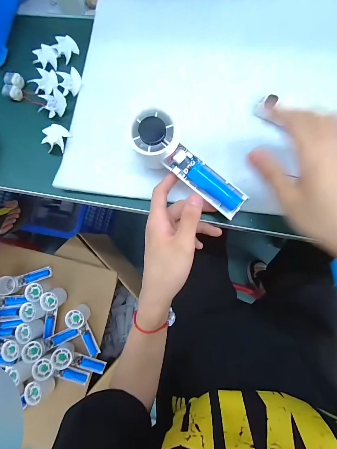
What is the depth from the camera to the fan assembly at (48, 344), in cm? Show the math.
Edge pixels: (23, 361), (77, 329)
Real span across the view ~ 19.5 cm
Span in the image = sqrt((77 - 23)**2 + (361 - 329)**2) = 63 px
Focal length ~ 220 px
Distance = focal length * real span / span in the image = 220 * 19.5 / 63 = 68.1 cm
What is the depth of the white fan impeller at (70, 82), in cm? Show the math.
Edge pixels: (73, 67), (74, 97)
Real span across the view ~ 4.4 cm
Span in the image = sqrt((74 - 73)**2 + (97 - 67)**2) = 30 px
Distance = focal length * real span / span in the image = 220 * 4.4 / 30 = 32.3 cm
